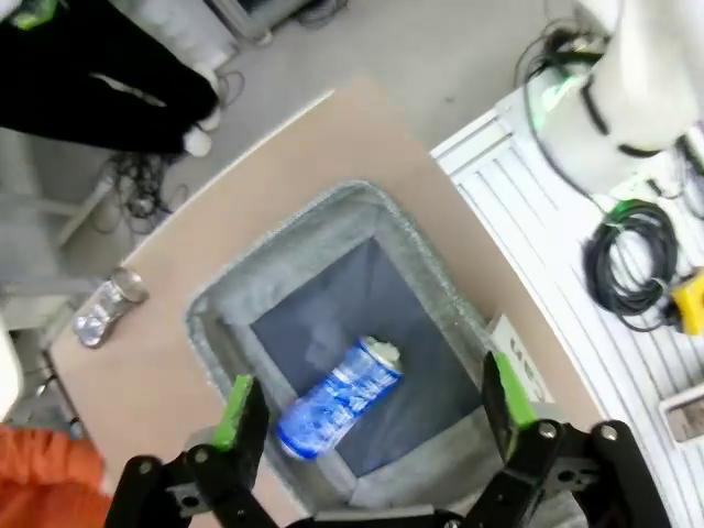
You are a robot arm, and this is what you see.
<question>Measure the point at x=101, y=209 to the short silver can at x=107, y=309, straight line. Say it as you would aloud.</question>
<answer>One hundred thirty-nine centimetres.</answer>
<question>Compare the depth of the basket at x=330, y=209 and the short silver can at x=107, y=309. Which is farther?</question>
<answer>The short silver can.</answer>
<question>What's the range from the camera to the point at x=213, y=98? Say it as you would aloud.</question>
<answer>One hundred thirty-three centimetres.</answer>
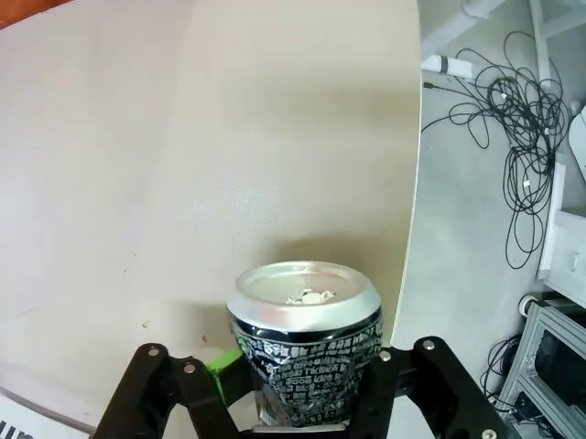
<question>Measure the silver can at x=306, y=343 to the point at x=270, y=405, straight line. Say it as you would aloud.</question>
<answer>Three centimetres.</answer>
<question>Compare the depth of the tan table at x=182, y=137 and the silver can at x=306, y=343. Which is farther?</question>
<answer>The tan table.</answer>
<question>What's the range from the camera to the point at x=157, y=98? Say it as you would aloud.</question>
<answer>Fourteen centimetres.</answer>
